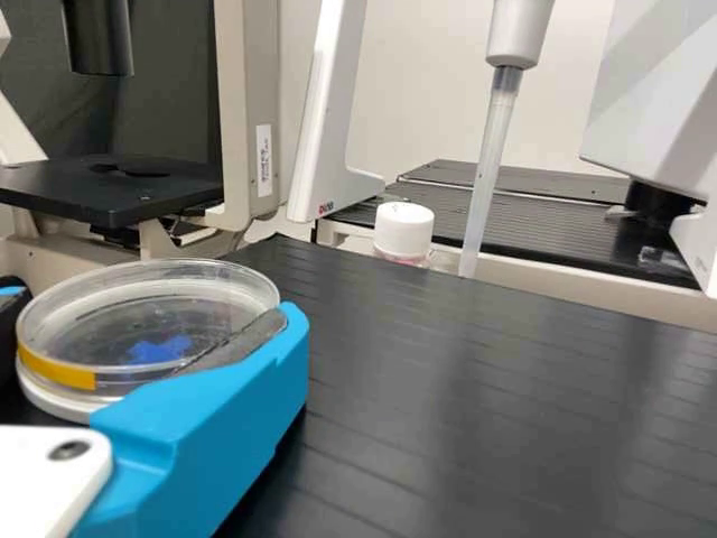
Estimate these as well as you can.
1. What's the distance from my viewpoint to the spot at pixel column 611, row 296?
Estimated at 33.3 cm.
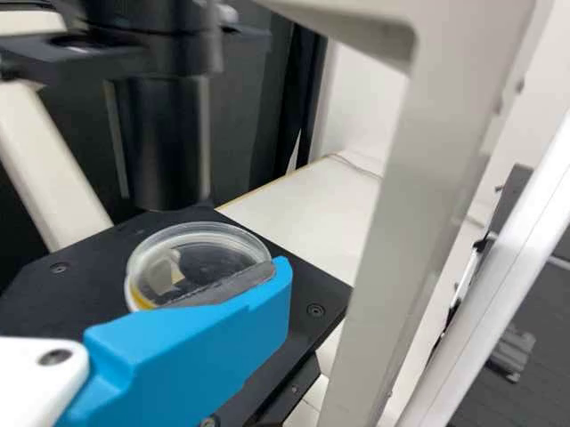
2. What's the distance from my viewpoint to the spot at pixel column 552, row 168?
Estimated at 17.7 cm.
